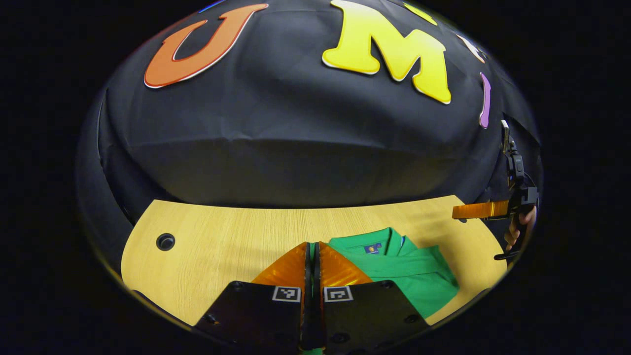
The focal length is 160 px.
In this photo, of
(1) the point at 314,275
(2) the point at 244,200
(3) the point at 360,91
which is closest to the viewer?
(1) the point at 314,275

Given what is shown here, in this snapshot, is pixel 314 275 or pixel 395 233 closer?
pixel 314 275

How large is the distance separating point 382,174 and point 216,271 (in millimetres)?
404

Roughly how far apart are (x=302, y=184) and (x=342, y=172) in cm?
8.6

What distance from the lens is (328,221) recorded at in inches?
13.06

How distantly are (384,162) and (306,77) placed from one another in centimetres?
24.8

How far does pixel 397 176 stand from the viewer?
345 millimetres

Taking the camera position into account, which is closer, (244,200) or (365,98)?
(365,98)

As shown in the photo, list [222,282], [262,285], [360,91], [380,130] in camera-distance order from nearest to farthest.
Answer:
[262,285] < [222,282] < [360,91] < [380,130]

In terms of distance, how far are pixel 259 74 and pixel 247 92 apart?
43mm

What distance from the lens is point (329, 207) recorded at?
0.373 meters

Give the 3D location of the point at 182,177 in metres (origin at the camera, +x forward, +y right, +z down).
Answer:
(0.271, -0.306, -0.008)

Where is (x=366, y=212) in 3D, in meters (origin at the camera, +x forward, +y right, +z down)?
(0.364, 0.126, 0.089)

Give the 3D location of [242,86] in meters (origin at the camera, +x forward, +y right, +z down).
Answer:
(0.204, -0.124, -0.183)

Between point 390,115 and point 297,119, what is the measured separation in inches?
7.07

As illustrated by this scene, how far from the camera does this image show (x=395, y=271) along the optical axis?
0.210 metres

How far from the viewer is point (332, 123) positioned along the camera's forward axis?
26.0cm

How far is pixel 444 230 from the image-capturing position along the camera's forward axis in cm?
29.5

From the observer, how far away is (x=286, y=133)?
0.261 metres

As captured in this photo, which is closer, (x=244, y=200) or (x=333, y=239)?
(x=333, y=239)

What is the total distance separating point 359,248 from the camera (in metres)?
0.267

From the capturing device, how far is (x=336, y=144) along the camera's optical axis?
0.282 metres

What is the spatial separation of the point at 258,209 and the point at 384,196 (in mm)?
316
